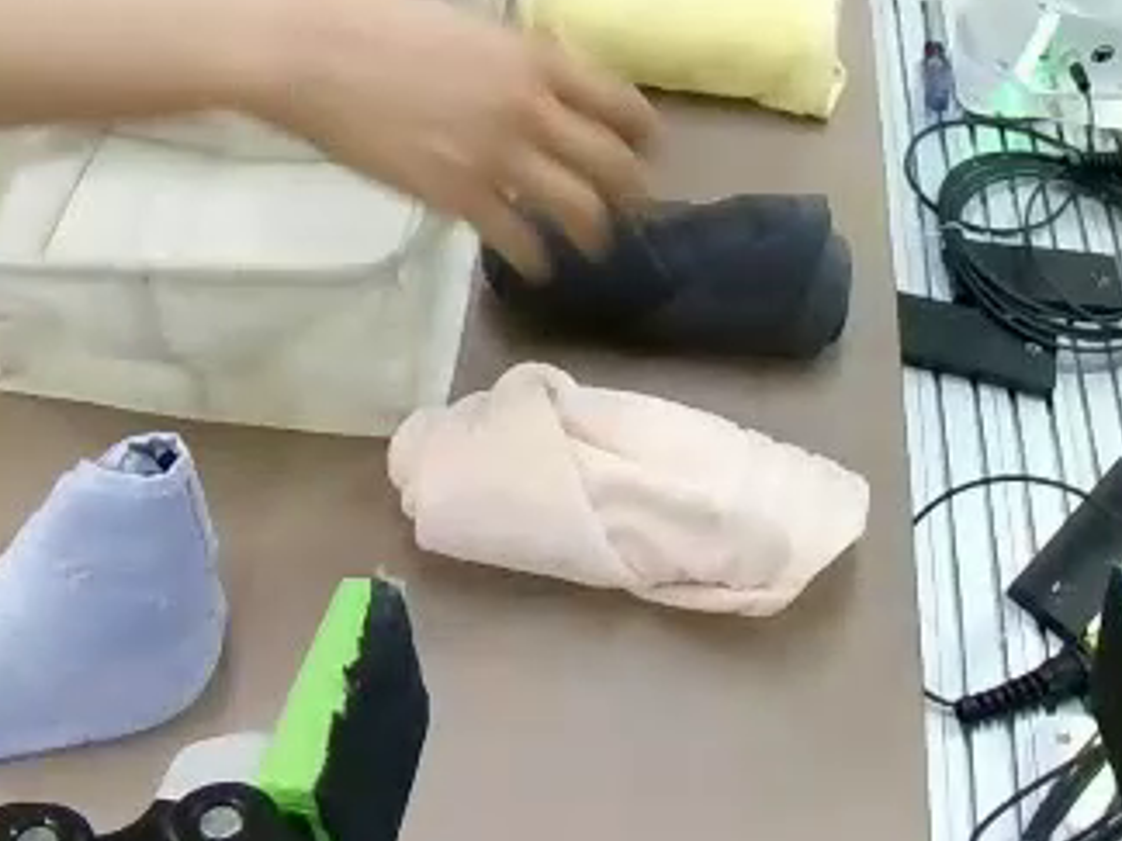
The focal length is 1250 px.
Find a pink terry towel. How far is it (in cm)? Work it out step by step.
Location: (656, 500)
Edge pixels: (396, 438), (849, 539)
Span in the image = sqrt((849 - 396)**2 + (539 - 438)**2) = 464 px
Physical span ~ 23.7 cm
Depth = focal length * physical span / span in the image = 1250 * 23.7 / 464 = 63.8 cm
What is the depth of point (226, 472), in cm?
62.2
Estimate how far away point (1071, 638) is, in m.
0.80
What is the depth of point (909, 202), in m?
1.02
